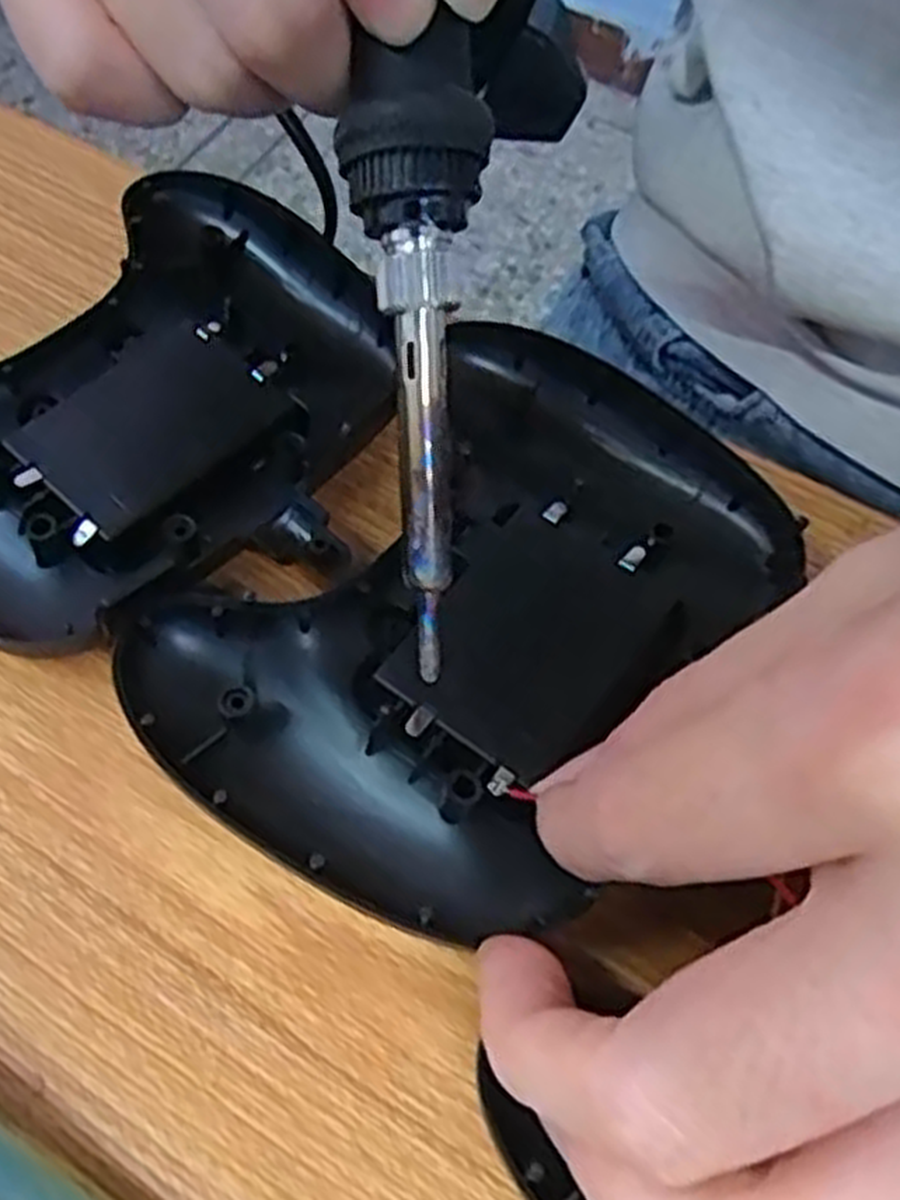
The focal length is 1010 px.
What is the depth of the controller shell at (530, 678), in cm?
19.5
